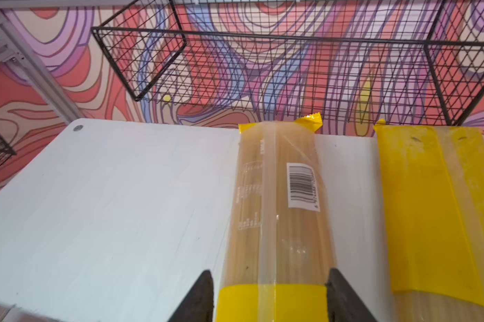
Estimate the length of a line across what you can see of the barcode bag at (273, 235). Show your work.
Physical size ≈ 7.3 cm
Opposite edges: (229, 235), (330, 236)
Apparent size = √((330 - 229)² + (236 - 235)²) = 101 px
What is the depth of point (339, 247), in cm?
17.9
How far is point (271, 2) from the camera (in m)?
0.35
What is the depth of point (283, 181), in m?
0.18
